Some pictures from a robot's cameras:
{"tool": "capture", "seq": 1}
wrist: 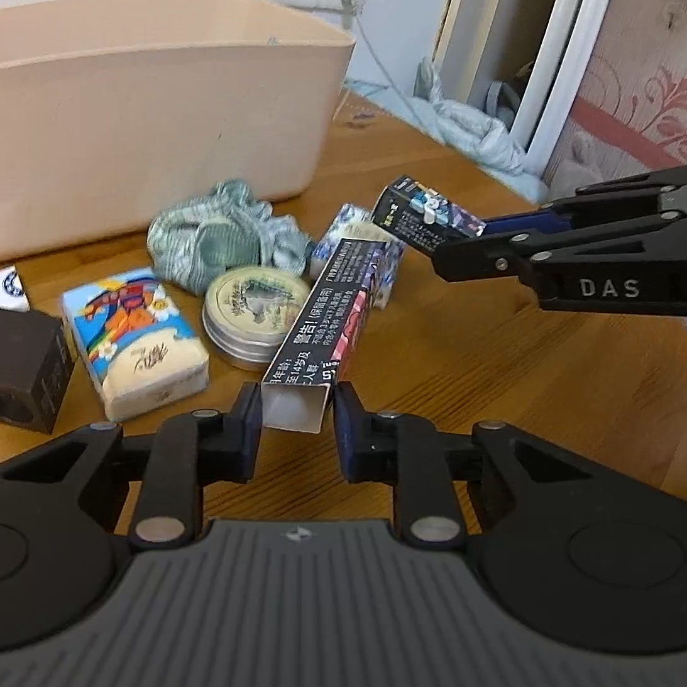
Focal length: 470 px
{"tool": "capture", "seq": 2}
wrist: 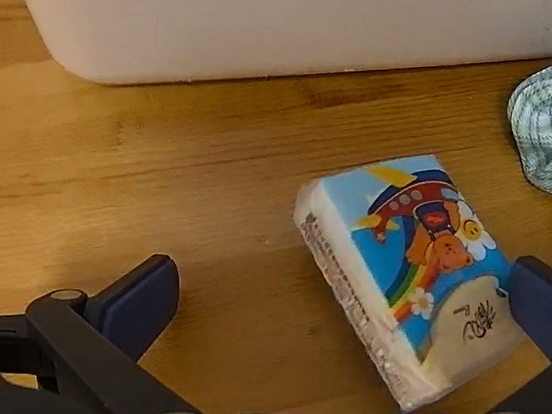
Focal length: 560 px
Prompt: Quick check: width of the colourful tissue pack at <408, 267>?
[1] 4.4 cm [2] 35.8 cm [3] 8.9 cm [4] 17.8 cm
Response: 1

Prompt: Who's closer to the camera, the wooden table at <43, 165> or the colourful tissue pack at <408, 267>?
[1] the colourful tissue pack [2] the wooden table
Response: 1

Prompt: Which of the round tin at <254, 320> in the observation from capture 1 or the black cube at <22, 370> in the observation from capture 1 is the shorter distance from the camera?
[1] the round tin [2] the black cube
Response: 2

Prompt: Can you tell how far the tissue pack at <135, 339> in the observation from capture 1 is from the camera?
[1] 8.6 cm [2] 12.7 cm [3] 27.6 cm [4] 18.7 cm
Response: 4

